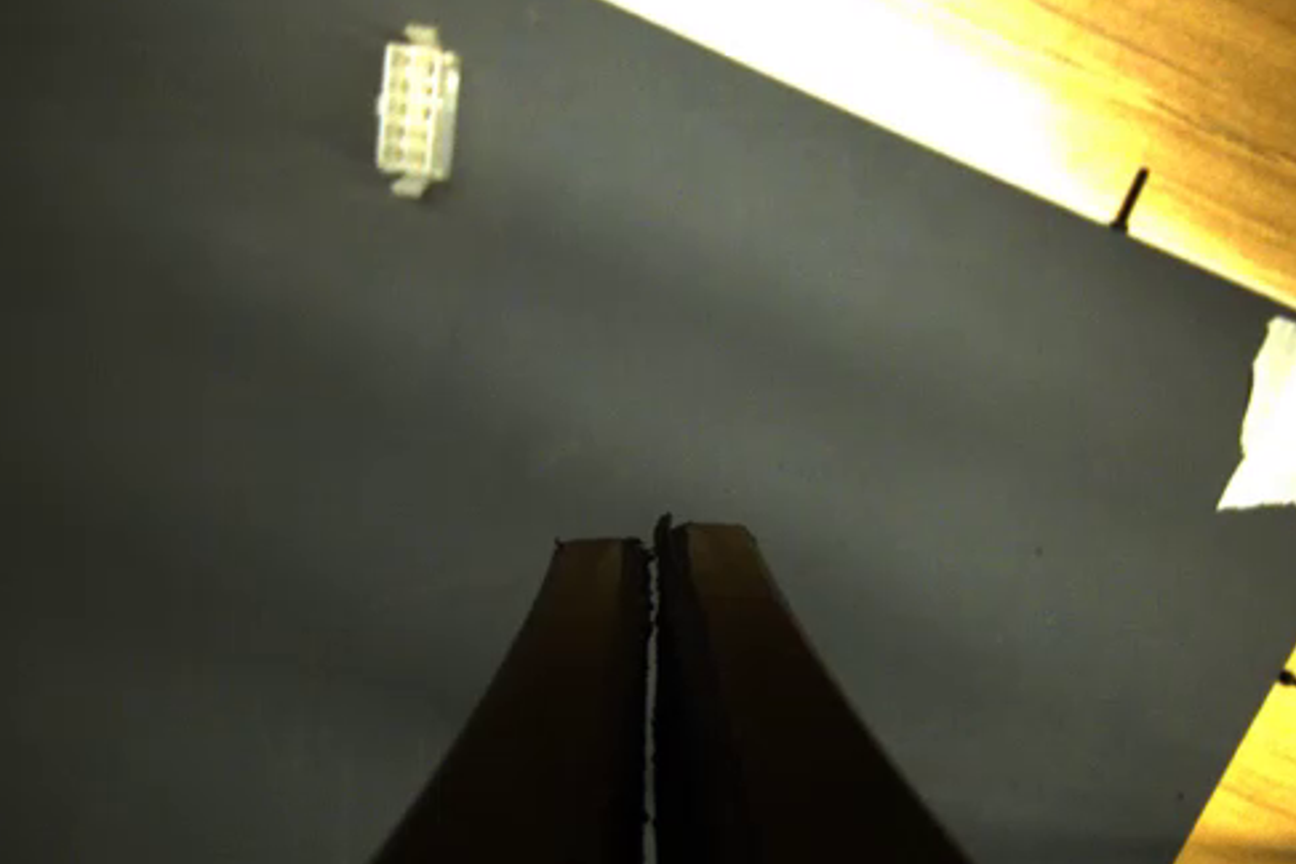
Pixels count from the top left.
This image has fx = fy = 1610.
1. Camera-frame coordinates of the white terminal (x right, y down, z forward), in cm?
(-3.7, -5.4, 27.0)
